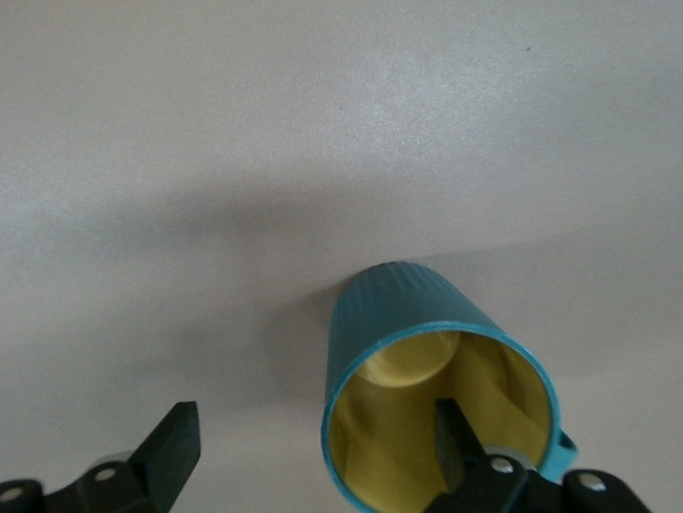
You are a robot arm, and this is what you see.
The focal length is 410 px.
Depth order question: does the cup @ (x=411, y=309) come after the spot at pixel (x=415, y=48) going away from the camera? True or false?
false
Tell me the distance between the camera and the spot at pixel (x=197, y=271). Report lengths in metres. Answer in a sentence.
I'd say 0.215 m.
From the camera, how far is the spot at pixel (x=576, y=148)? Report lengths in metres. Tell me briefly.
0.206 m.
